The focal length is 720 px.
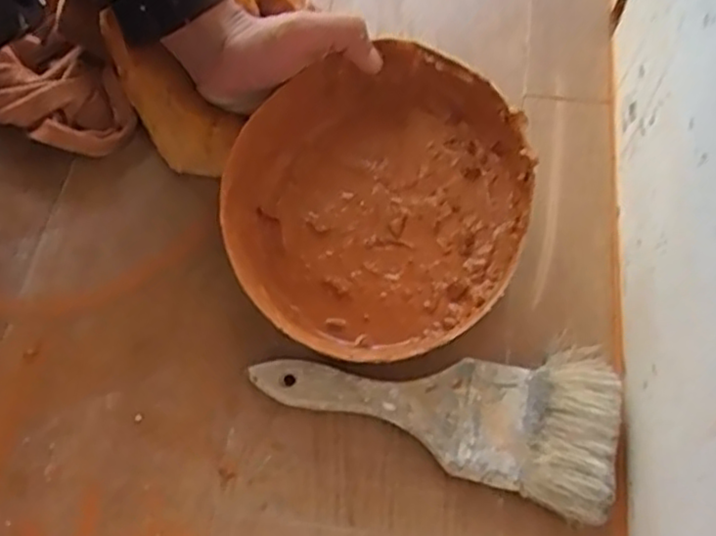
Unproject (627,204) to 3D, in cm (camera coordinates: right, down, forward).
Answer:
(16.7, -3.9, 44.7)

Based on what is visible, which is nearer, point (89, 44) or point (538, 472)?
point (538, 472)

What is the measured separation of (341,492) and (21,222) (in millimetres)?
273

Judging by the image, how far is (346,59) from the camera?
432 millimetres

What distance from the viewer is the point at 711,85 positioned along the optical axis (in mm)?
325

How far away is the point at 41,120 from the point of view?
0.49 meters

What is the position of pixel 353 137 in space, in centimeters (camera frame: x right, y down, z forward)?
(-0.3, -8.5, 46.8)

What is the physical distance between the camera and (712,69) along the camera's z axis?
1.061 feet

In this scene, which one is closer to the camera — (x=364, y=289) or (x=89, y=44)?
(x=364, y=289)

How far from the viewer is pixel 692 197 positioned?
1.091ft

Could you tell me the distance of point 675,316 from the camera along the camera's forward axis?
0.34m

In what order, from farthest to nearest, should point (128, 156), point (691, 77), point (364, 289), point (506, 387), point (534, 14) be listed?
1. point (534, 14)
2. point (128, 156)
3. point (364, 289)
4. point (506, 387)
5. point (691, 77)

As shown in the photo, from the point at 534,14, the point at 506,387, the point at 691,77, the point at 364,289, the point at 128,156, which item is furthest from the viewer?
the point at 534,14

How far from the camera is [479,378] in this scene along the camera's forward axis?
39.4cm

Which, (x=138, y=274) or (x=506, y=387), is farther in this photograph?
(x=138, y=274)

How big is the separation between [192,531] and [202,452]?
41mm

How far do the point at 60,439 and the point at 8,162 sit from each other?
0.21 metres

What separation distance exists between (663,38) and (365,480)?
296 millimetres

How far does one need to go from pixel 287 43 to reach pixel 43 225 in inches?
7.88

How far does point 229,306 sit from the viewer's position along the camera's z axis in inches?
17.54

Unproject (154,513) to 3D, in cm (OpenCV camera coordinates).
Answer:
(-10.9, 13.1, 38.5)

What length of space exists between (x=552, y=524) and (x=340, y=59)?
0.949 ft

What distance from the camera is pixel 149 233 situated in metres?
0.47
